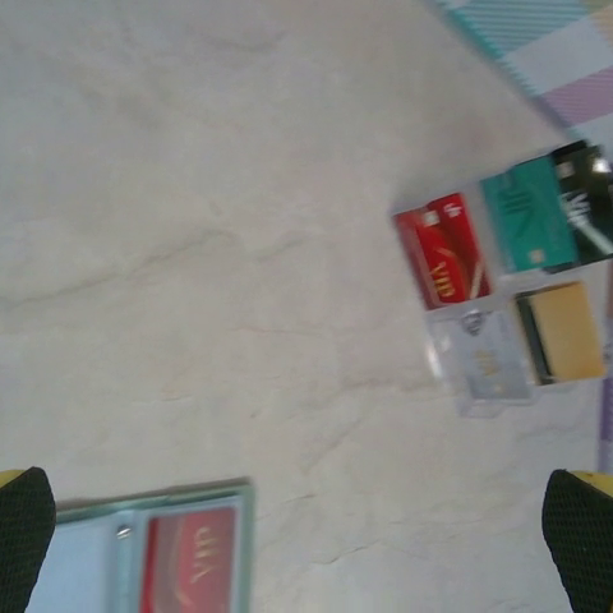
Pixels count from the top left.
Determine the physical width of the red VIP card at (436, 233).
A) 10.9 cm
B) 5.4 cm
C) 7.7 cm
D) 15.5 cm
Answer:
B
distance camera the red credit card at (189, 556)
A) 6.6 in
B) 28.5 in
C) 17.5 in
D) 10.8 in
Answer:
D
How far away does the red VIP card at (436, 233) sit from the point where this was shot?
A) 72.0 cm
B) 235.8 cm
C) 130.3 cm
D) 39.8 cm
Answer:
D
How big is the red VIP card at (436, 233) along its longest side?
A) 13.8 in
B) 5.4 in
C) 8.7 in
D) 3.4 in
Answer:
D
